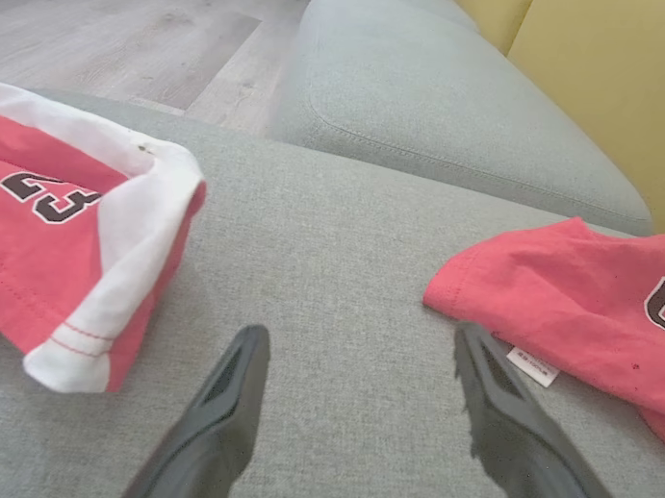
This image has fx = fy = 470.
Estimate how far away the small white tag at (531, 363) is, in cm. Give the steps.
Real size ≈ 2.5 cm
Opposite edges: (512, 349), (553, 379)
Apparent size = √((553 - 512)² + (379 - 349)²) = 51 px
Depth = focal length · real size / apparent size = 470 · 2.5 / 51 = 23.0 cm
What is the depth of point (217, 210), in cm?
28.2
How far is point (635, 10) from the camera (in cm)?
93.7
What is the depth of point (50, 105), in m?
0.221
